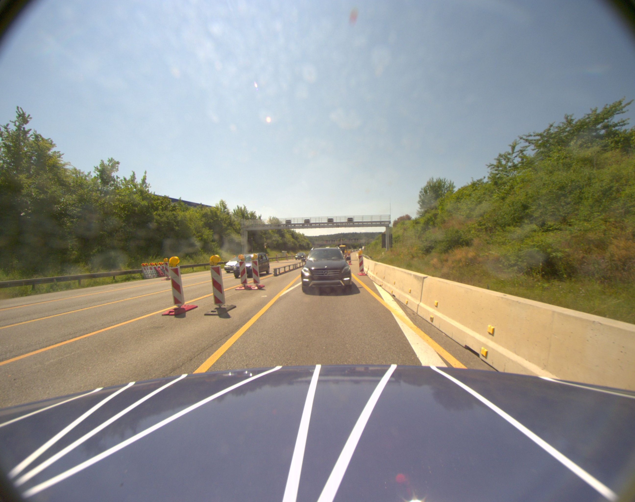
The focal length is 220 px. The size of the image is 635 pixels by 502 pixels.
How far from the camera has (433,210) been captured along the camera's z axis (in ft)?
114

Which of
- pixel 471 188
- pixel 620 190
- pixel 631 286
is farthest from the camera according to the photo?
pixel 471 188

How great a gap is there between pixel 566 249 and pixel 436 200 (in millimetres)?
32938

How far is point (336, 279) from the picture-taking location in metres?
8.65

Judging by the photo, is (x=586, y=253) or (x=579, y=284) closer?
(x=579, y=284)

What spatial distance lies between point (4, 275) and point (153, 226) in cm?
1380

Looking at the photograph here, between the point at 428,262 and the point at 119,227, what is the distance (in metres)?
29.1

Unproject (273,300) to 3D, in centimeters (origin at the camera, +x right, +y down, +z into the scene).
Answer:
(-160, 165, 789)

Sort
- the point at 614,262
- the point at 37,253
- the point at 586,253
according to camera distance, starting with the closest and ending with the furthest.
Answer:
the point at 614,262
the point at 586,253
the point at 37,253

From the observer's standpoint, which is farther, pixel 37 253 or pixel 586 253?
pixel 37 253

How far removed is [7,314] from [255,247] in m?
44.8

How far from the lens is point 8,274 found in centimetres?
1321

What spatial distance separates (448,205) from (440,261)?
22.0 metres

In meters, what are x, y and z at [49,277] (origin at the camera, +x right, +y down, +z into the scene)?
(-17.19, 1.51, 14.22)

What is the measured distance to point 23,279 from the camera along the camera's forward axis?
13.1 metres

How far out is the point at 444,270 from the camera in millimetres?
12301

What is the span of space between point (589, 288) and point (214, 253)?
124 feet

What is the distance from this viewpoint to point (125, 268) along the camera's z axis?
1953cm

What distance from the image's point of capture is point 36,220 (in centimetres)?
1670

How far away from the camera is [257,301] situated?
7798 millimetres

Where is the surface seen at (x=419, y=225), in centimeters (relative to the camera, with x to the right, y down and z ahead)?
(1432, -396, 3187)

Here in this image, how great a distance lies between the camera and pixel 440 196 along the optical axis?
1519 inches

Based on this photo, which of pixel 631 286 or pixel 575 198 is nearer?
pixel 631 286
